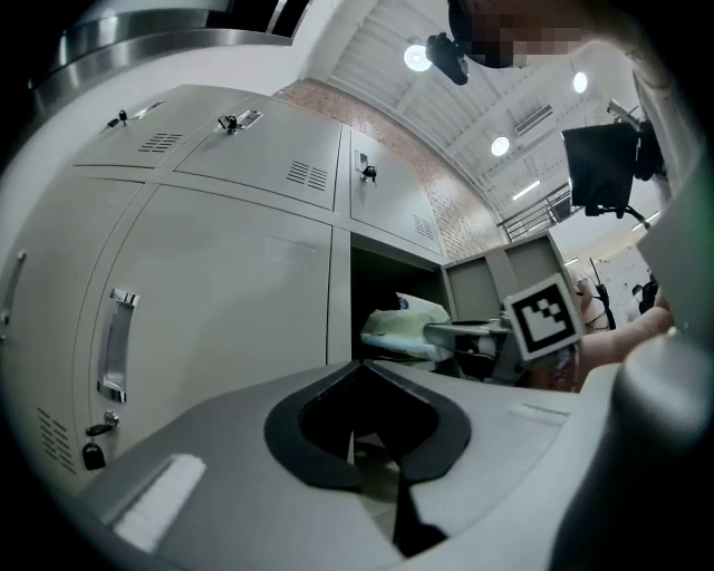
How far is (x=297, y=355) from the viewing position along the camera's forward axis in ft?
0.521

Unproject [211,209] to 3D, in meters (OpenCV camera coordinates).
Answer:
(-0.177, -0.090, 0.156)

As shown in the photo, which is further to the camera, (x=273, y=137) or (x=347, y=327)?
(x=273, y=137)

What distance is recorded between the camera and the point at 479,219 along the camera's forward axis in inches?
98.44

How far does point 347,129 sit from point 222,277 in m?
0.540

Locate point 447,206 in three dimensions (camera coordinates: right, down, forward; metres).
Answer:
(1.092, -0.927, 1.793)

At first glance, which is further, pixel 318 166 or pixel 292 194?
pixel 318 166

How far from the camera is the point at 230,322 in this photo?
136 mm

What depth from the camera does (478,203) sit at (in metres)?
3.008

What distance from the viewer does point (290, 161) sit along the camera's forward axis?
0.246 meters

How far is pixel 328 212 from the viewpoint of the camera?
0.249 metres

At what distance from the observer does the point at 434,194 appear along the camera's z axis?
169.6 centimetres

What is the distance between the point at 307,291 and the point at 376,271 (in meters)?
0.210

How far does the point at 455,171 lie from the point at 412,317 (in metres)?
4.472

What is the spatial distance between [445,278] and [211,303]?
410 millimetres

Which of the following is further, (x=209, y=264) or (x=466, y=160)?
(x=466, y=160)

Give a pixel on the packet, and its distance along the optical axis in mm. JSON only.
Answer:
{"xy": [402, 325], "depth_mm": 267}

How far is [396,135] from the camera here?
1.974 metres
